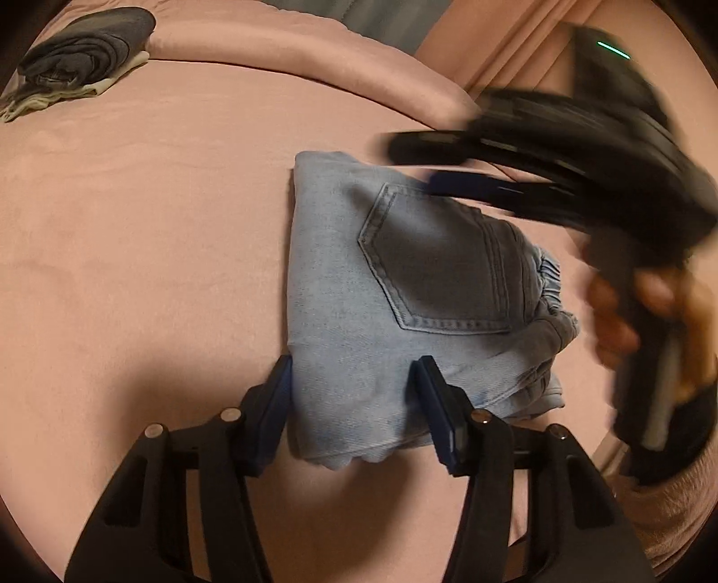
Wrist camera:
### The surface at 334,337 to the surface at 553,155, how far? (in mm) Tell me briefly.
Around 126 mm, point to point.

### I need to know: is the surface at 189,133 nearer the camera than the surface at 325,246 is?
No.

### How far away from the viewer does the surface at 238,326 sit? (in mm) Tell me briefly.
That's 138 mm.

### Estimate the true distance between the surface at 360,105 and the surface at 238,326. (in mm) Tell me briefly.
About 460 mm.

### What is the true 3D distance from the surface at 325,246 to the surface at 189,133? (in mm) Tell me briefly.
My estimate is 200 mm.

